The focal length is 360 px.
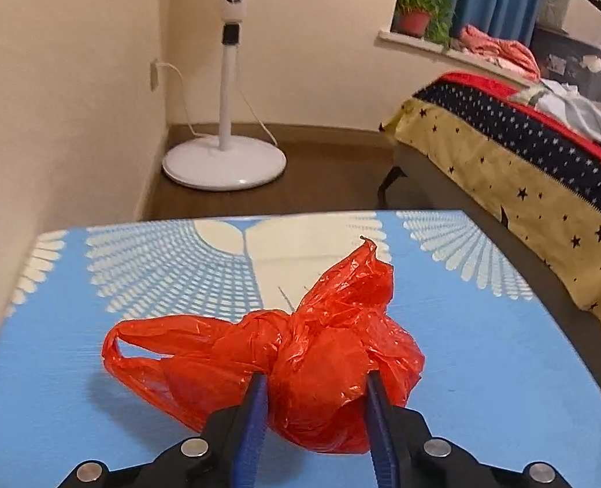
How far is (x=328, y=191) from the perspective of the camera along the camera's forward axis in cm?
110.0

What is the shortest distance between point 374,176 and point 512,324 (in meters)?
1.022

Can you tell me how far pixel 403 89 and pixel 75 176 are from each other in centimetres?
128.4

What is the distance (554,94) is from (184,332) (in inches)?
33.08

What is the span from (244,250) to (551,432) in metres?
0.277

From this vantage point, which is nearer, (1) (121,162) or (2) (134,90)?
(1) (121,162)

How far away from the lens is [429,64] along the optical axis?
49.54 inches

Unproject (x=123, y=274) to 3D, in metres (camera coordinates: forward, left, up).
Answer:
(0.252, 0.138, -0.020)

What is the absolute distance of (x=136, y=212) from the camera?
73.8 cm

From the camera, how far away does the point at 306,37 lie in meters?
1.104

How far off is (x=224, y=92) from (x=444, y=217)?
2.744 feet

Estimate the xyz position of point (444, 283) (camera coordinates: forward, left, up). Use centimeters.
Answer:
(29.1, -12.5, -3.2)

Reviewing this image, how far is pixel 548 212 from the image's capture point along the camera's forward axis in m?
0.500

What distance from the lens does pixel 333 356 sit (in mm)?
115

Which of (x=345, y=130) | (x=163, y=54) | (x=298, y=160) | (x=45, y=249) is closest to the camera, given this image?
(x=45, y=249)

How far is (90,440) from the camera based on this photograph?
5.85 inches

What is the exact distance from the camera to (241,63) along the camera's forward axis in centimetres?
111.5

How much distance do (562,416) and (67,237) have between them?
0.436 metres

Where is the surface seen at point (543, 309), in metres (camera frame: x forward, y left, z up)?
(0.269, -0.224, -0.054)

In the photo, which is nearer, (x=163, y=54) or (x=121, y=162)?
(x=121, y=162)

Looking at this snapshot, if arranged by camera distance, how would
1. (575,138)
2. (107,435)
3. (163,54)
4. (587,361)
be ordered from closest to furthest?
(107,435), (587,361), (575,138), (163,54)

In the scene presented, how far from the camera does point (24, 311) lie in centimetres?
20.3

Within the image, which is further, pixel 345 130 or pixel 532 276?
pixel 345 130
